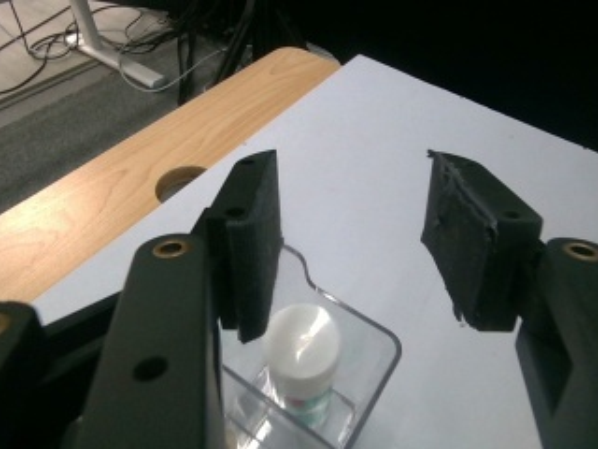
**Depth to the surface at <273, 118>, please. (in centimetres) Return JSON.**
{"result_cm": 40.4}

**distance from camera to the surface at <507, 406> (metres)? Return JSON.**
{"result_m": 0.213}

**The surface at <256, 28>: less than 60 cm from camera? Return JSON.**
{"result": false}

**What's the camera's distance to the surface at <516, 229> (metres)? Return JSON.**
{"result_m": 0.080}

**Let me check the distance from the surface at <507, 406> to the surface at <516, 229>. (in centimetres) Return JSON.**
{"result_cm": 18.0}

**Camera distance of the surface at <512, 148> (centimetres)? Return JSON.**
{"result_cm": 35.9}

